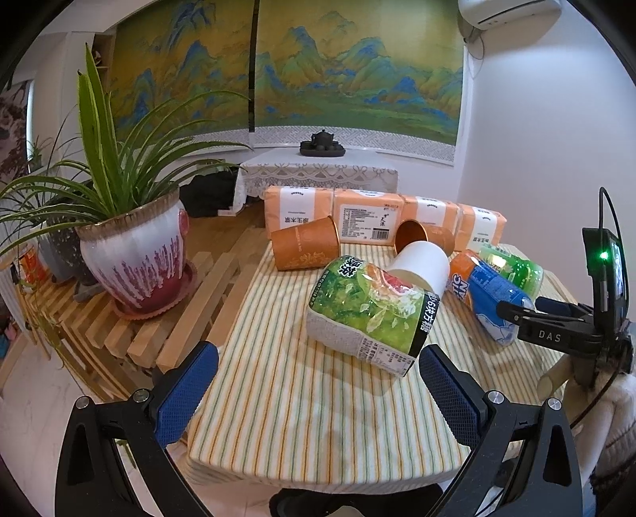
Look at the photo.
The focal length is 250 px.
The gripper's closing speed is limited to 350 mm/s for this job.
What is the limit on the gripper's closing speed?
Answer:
350 mm/s
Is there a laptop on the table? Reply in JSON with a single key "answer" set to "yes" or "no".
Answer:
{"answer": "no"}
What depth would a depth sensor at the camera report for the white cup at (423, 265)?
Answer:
23.8 centimeters
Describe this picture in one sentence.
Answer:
A black two-fingered gripper faces a table with a striped cloth, holding cups, a large green-labelled container and a row of orange packs, with potted plants on a wooden slatted stand to the left.
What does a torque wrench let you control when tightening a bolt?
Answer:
It lets you control how much turning force is applied to the bolt.
